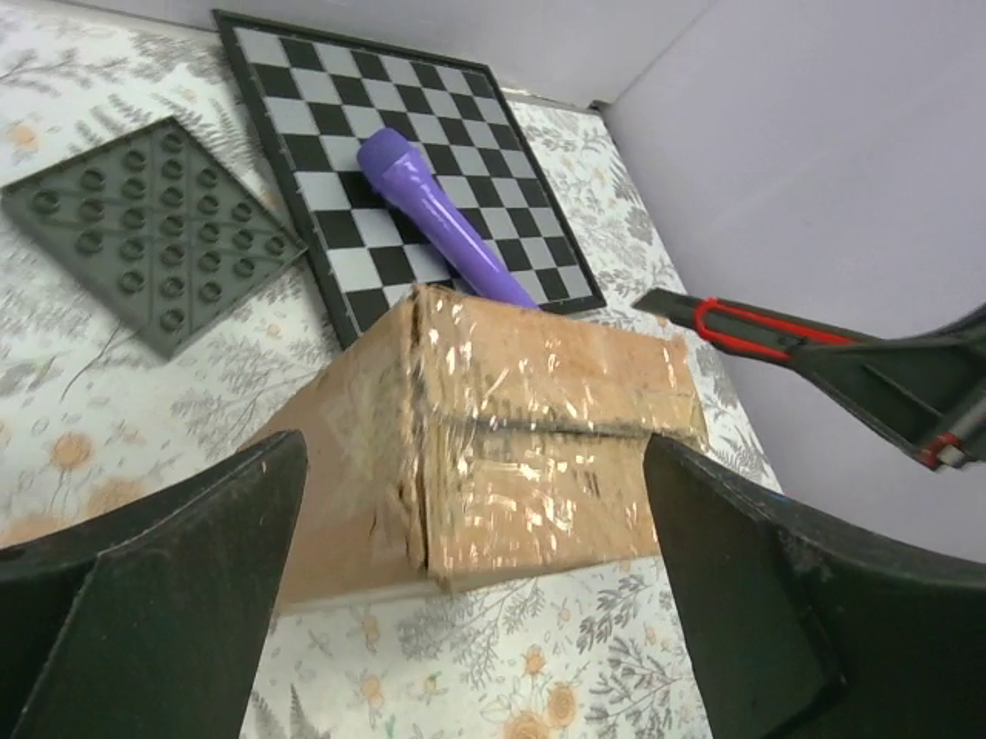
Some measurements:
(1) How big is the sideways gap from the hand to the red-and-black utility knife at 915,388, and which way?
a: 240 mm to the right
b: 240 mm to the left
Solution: a
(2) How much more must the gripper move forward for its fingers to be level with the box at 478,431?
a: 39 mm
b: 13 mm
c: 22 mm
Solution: a
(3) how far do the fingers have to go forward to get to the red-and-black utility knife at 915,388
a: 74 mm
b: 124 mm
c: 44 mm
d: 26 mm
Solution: b
